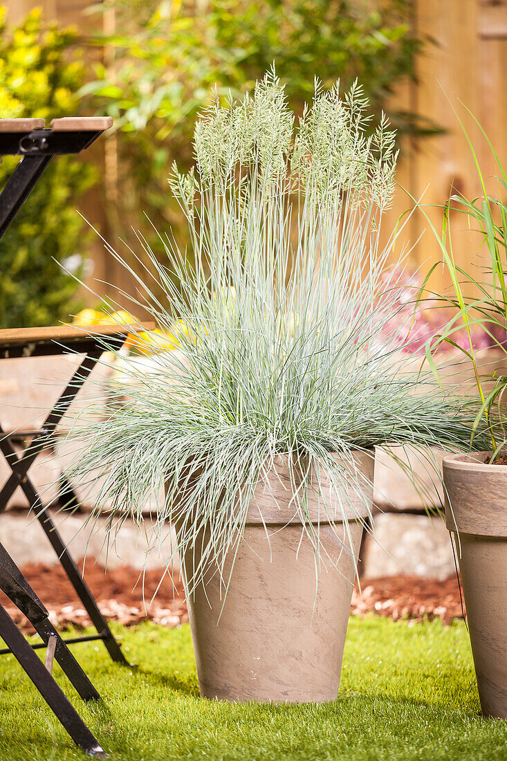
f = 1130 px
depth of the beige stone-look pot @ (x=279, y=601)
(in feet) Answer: 4
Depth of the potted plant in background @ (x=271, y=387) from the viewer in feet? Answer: 4
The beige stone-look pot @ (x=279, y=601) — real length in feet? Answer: 1
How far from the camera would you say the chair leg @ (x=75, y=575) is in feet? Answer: 5
